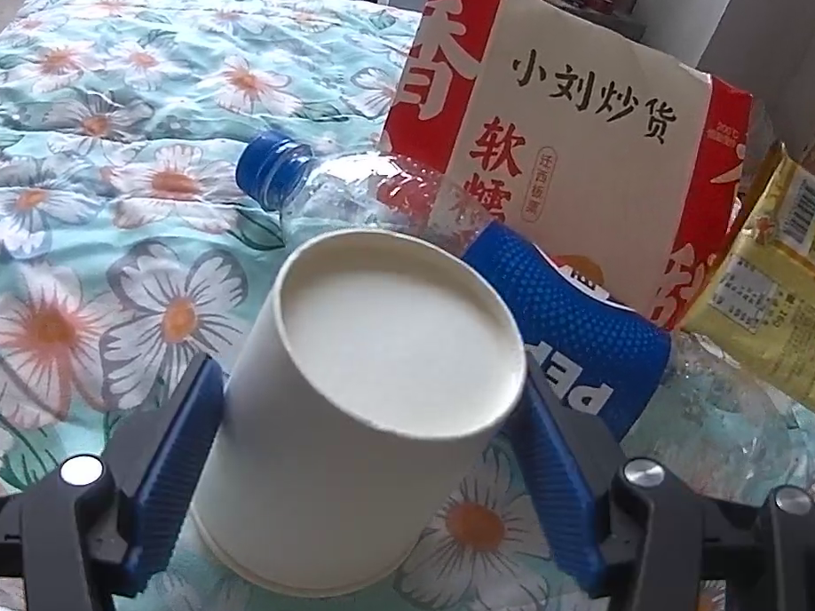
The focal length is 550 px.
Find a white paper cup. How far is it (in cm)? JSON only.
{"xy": [381, 362], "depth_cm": 9.6}
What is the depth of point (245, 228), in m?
0.232
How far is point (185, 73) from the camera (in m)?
0.315
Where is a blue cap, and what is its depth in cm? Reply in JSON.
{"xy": [272, 166], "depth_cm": 21.7}
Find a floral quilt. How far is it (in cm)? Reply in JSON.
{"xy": [66, 242], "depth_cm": 20.1}
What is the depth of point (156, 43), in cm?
33.5
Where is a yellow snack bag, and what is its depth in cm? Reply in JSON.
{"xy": [805, 257], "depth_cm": 16.5}
